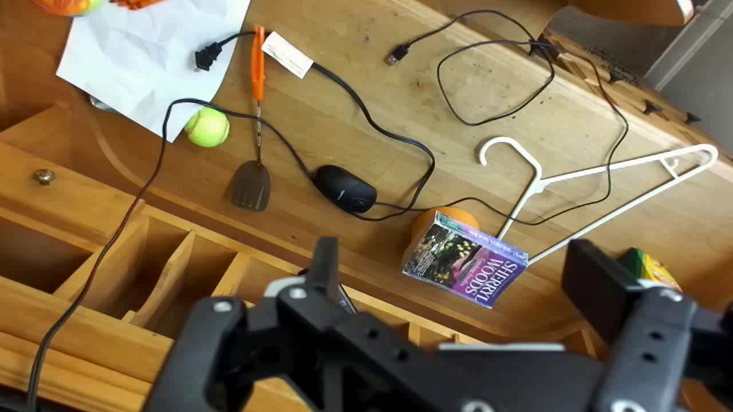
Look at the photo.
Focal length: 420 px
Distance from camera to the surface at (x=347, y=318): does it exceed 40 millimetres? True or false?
True.
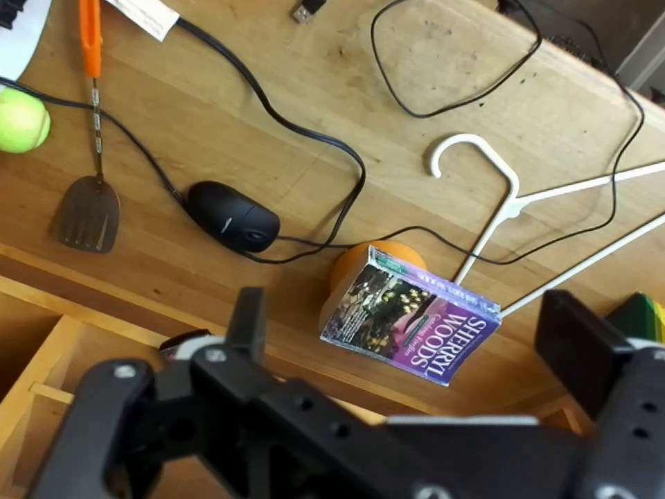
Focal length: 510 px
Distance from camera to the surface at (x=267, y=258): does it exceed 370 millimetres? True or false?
True.
